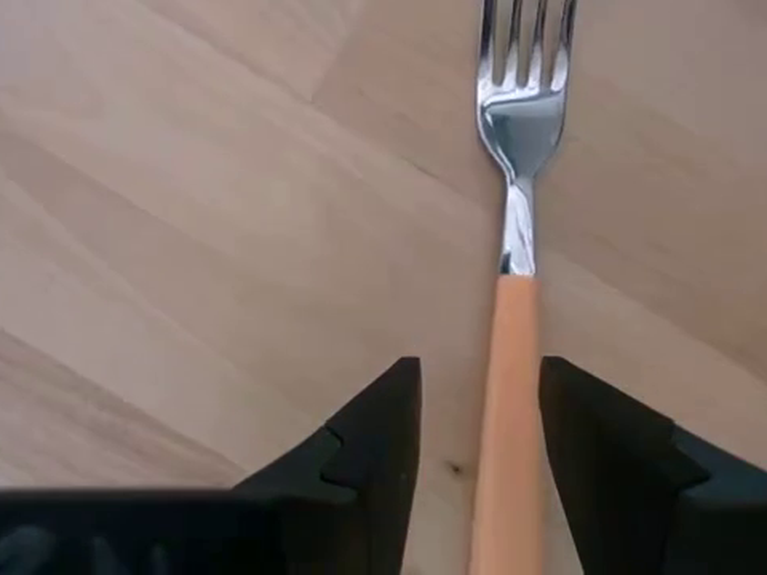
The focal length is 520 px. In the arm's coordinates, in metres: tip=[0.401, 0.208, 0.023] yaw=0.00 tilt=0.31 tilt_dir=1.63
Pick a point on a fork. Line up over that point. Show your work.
Fork: at (512, 368)
Spot straight below the gripper: (478, 346)
Offset right in the image: about 0.008 m
Offset up in the image: about -0.005 m
Image right, in the arm's axes = (cos(yaw), sin(yaw)) = (cos(0.00), sin(0.00)) = (1.000, 0.000)
Image up, in the arm's axes = (-sin(yaw), cos(yaw)) = (0.000, 1.000)
Move = offset right * image right + offset up * image up = 0.008 * (1.000, 0.000) + (-0.005) * (0.000, 1.000) = (0.008, -0.005) m
Goal = tip + move = (0.401, 0.208) + (0.008, -0.005) = (0.409, 0.203) m
Length of the move = sqrt(0.008^2 + (-0.005)^2) = 0.009 m
Already lined up (within 0.02 m)? 0.009 < 0.02, so yes
